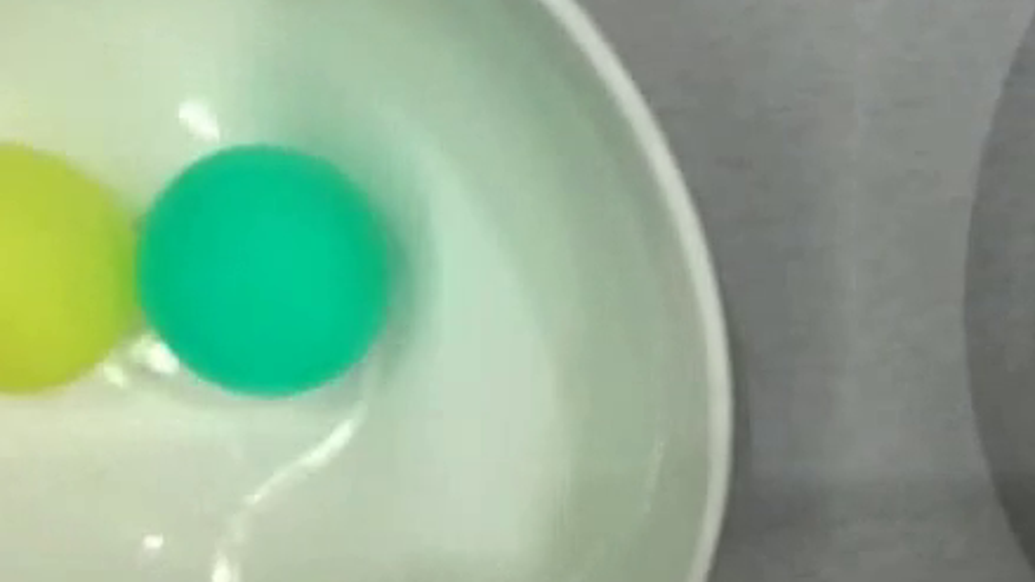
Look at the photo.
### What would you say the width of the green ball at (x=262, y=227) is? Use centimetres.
That'd be about 3.8cm.

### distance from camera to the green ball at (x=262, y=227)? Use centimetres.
The depth is 26.3cm.

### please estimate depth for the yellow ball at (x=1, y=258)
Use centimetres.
About 26.8cm.

